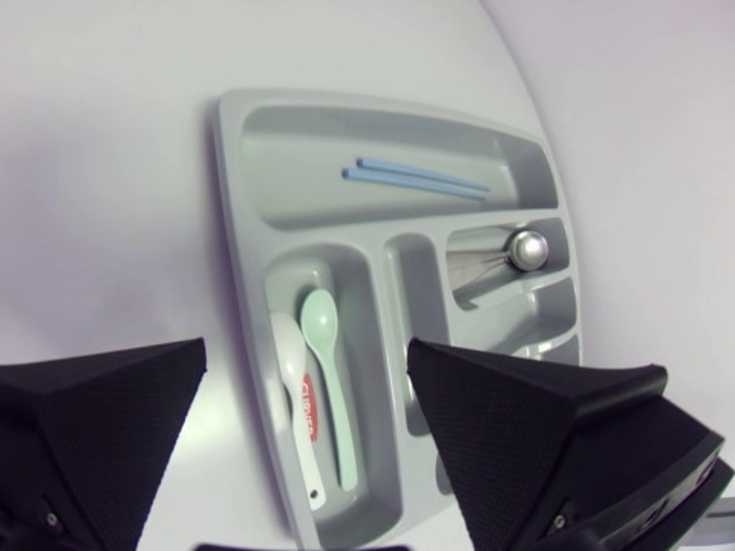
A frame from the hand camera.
which farther the mint-green spoon or point (123, 314) = The mint-green spoon.
pixel of the white spoon = (300, 415)
